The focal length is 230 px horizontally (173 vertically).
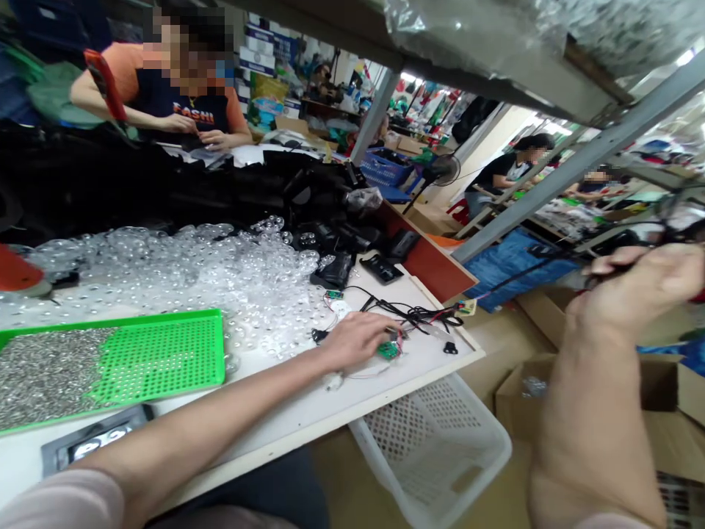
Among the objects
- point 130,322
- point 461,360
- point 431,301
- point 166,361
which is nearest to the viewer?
point 166,361

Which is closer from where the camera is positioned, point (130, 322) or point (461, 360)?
point (130, 322)

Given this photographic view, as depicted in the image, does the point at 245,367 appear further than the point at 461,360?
No

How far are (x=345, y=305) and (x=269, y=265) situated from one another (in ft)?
0.646

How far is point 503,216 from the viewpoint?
1.682 feet

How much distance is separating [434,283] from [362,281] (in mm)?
204

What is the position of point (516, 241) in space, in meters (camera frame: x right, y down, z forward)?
(1.202, -0.225, 1.771)

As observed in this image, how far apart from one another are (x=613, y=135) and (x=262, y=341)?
0.694 metres

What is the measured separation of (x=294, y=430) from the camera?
0.319 meters

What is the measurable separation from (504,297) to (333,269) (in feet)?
5.512

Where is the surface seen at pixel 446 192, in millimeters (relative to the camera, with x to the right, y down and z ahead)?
(1317, -1340, 3359)

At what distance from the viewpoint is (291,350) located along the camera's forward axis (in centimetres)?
39.6

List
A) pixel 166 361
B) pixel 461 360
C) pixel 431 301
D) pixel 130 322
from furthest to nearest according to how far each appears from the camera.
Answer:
pixel 431 301, pixel 461 360, pixel 130 322, pixel 166 361

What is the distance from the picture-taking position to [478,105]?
91.58 inches

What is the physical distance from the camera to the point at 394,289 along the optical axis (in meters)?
0.608

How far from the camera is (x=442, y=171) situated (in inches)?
72.36

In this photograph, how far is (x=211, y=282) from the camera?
0.410m

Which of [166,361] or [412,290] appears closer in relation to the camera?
[166,361]

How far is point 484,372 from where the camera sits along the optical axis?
1.509 metres

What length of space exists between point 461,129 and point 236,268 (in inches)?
116.64

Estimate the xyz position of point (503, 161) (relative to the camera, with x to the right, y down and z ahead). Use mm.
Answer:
(1567, -1423, 2525)

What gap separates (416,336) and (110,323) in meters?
0.547

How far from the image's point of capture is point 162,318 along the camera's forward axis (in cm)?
36.8
